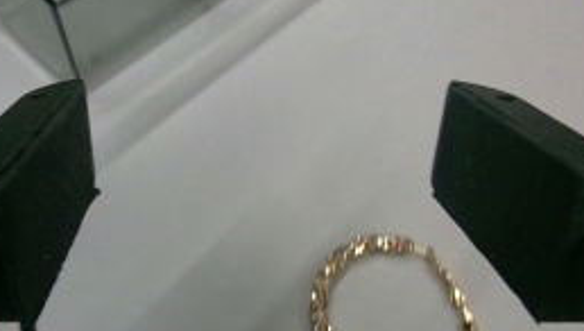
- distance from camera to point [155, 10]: 15.4 centimeters
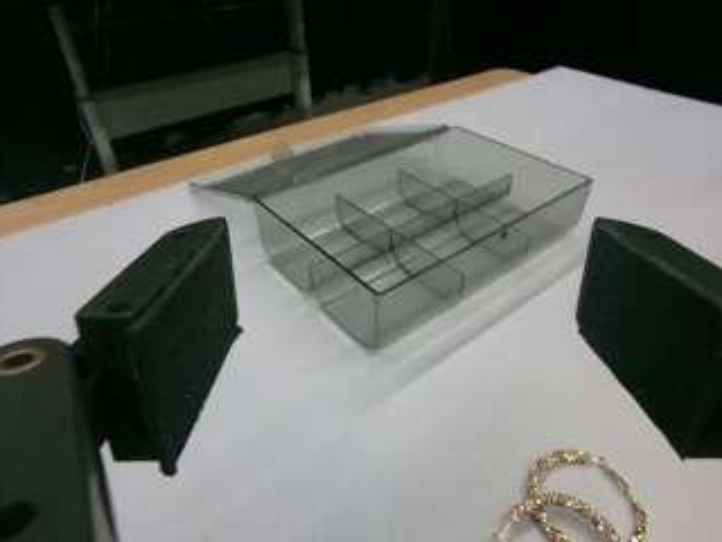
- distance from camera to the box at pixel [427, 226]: 34.3 centimeters
